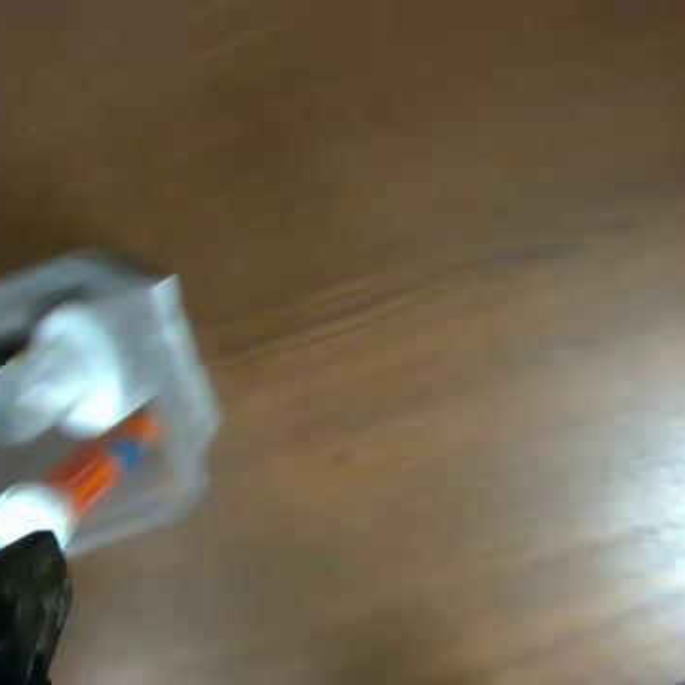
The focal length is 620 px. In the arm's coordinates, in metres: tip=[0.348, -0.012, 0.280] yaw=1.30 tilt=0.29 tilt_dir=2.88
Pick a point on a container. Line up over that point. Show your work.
Container: at (172, 343)
Going straight down, the gripper lands at: (370, 332)
Error right in the picture ≈ -0.110 m
Error up in the picture ≈ -0.001 m
Picture right, in the arm's axes = (cos(yaw), sin(yaw)) = (cos(1.30), sin(1.30)) = (0.267, 0.964)
Picture up, in the arm's axes = (-sin(yaw), cos(yaw)) = (-0.964, 0.267)
Move = error right * picture right + error up * picture up = -0.110 * (0.267, 0.964) + (-0.001) * (-0.964, 0.267) = (-0.028, -0.106) m
Goal = tip + move = (0.348, -0.012) + (-0.028, -0.106) = (0.320, -0.118) m
Length of the move = sqrt((-0.028)^2 + (-0.106)^2) = 0.110 m
Lined up before the move (within 0.02 m)? 0.110 >= 0.02, so no
